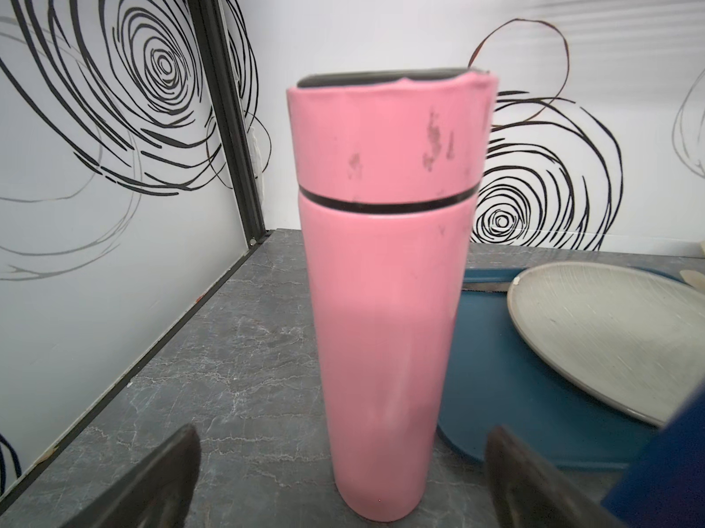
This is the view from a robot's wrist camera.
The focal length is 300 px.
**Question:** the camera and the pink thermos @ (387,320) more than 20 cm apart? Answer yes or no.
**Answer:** no

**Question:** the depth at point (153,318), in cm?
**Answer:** 37.1 cm

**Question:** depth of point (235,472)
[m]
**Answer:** 0.206 m

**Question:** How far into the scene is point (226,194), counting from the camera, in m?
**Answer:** 0.500 m

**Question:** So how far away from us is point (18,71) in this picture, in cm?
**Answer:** 23.6 cm

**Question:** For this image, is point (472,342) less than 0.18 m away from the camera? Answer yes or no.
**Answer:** no

